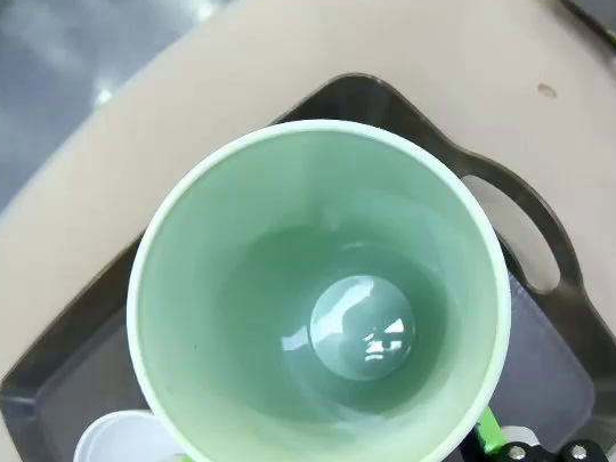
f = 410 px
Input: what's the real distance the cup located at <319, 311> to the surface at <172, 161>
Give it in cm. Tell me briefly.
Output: Between the cup located at <319, 311> and the surface at <172, 161>, the distance is 16.5 cm.
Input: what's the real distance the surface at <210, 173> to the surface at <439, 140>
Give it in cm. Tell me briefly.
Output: Between the surface at <210, 173> and the surface at <439, 140>, the distance is 21.1 cm.
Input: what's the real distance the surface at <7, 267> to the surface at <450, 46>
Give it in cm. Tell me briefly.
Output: Between the surface at <7, 267> and the surface at <450, 46>, the distance is 40.0 cm.
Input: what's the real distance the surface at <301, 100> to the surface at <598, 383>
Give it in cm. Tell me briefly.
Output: Between the surface at <301, 100> and the surface at <598, 383>, the distance is 27.8 cm.
